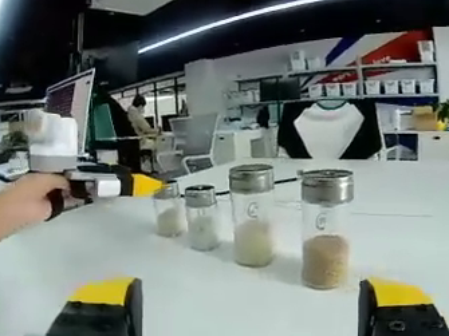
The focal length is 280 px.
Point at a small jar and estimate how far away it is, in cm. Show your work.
Position in the image: (326, 189)
Edge pixels: (303, 229), (345, 229)
Apparent span = 345 − 303 = 42 px
Physical span ≈ 4.2 cm
Depth = focal length × physical span / apparent span = 280 × 4.2 / 42 = 28.0 cm
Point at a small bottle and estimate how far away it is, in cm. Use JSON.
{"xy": [201, 202], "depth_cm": 37.6}
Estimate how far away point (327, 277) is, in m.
0.267
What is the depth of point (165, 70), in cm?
571.6
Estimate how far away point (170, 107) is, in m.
5.665
